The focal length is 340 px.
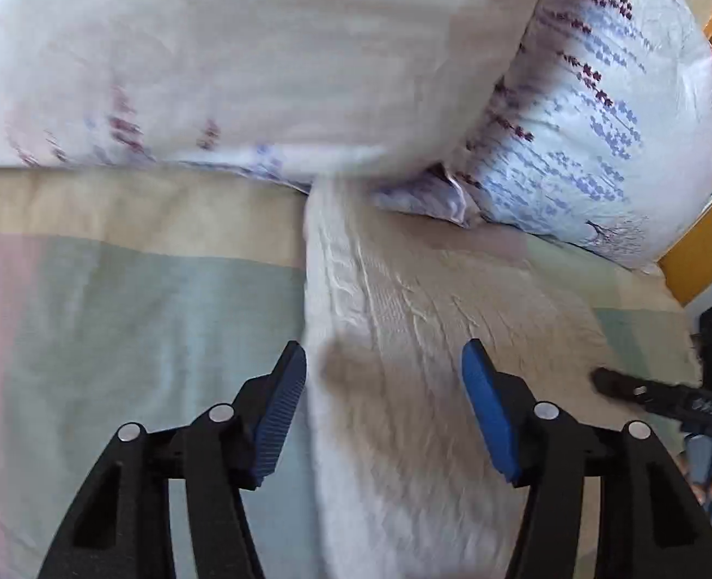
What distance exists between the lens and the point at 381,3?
12.2 cm

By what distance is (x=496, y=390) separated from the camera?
91mm

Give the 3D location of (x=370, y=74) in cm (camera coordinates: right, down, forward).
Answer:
(0.6, -11.9, 15.8)

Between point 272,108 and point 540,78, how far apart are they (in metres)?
0.228

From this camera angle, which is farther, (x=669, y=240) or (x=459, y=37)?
(x=669, y=240)

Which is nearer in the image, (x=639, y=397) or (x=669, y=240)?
(x=639, y=397)

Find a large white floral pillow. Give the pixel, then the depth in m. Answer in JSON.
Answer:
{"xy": [236, 46], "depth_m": 0.127}

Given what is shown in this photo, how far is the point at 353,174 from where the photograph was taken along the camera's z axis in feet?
0.726

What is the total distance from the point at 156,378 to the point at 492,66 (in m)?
0.273

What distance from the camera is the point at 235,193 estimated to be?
0.216 m

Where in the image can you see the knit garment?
[415, 346]

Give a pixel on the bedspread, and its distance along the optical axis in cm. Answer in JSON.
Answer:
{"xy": [116, 319], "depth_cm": 14.5}

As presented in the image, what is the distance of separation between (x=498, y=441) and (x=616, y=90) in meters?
0.310

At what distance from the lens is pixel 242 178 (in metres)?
0.222

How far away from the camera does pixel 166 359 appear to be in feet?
0.483

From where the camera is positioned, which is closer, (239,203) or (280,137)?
(280,137)

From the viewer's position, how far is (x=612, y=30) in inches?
6.22

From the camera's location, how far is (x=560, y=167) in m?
0.255

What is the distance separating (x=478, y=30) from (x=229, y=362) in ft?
0.764

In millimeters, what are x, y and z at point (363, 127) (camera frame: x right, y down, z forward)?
(3, -99, 188)
